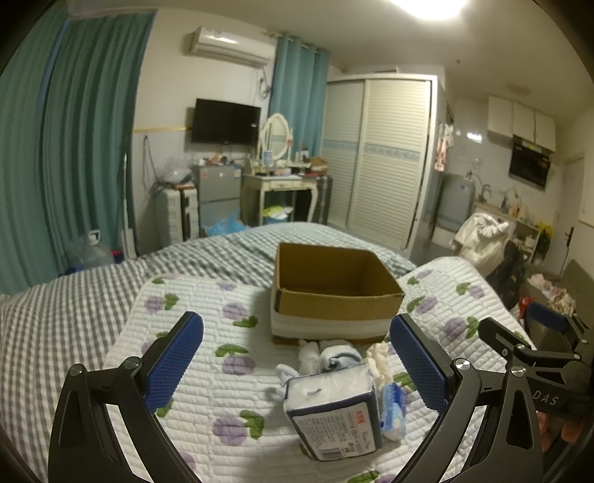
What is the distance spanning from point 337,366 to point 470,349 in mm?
232

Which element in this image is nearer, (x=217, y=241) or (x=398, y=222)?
(x=217, y=241)

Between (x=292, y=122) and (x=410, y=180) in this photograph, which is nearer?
(x=410, y=180)

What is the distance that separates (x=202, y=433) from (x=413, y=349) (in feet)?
0.91

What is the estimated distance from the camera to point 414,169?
1.99 metres

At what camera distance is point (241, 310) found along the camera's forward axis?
0.42 metres

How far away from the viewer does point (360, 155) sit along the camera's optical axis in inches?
95.14

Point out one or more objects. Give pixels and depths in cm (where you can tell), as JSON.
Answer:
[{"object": "small fridge", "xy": [217, 193], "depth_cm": 179.2}, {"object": "mirror", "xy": [278, 178]}, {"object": "small blue tissue pack", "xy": [394, 409], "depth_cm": 20.7}, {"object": "white wardrobe", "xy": [382, 156], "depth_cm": 221.5}, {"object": "grey checked bedsheet", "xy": [74, 308]}, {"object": "crumpled cream cloth", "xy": [379, 357], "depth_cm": 28.0}]

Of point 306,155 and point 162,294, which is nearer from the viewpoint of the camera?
point 162,294

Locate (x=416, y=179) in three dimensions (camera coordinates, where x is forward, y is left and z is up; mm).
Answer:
(2009, -1236, 713)

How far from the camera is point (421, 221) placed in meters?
2.21

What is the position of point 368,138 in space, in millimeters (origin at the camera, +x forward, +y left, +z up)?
(2277, -830, 1265)

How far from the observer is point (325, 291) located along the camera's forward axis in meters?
0.52

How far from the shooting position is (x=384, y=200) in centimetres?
234.3

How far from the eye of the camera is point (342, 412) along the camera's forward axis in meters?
0.16

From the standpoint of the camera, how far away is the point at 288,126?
2.34 metres

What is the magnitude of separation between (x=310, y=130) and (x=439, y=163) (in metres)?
1.61

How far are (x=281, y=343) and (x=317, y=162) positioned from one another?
240.8 cm
